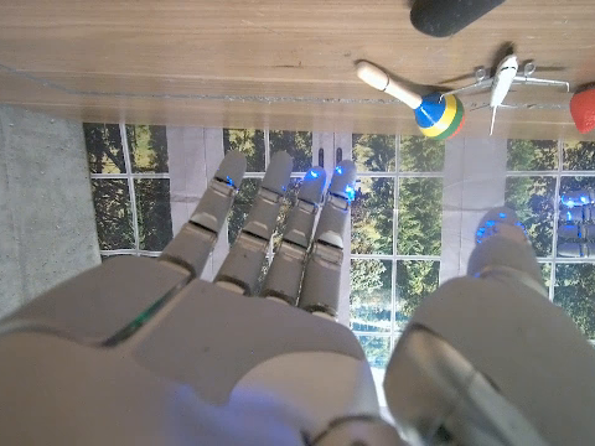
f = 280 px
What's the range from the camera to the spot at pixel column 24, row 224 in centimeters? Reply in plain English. The camera is 64.8cm from the spot at pixel column 24, row 224.
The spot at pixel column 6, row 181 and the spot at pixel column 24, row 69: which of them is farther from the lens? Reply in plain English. The spot at pixel column 6, row 181 is further.
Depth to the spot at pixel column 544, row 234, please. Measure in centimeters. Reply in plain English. Looks like 63.6cm.
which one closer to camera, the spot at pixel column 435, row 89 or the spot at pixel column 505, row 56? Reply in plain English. The spot at pixel column 505, row 56 is the nearer one.
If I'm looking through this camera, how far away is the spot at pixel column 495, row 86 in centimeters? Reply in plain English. Depth: 27.8cm.
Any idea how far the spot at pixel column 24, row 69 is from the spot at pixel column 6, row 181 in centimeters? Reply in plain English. They're about 34.1cm apart.
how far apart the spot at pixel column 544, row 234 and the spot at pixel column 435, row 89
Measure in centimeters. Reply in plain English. Around 54.3cm.
